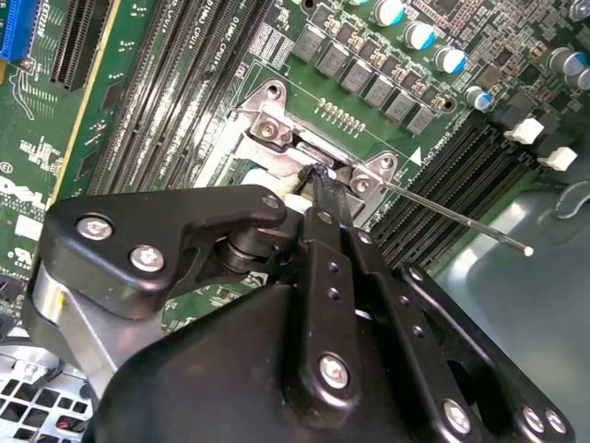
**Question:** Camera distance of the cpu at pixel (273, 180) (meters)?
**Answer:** Looks like 0.154 m.

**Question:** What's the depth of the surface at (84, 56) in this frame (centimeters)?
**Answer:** The depth is 12.8 cm.

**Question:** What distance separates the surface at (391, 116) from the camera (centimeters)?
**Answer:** 14.1 cm.

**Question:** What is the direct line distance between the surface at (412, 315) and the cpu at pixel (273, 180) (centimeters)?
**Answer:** The distance is about 8.3 cm.

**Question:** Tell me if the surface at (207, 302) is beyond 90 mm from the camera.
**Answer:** yes

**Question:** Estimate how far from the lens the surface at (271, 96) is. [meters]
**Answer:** 0.143 m, roughly.

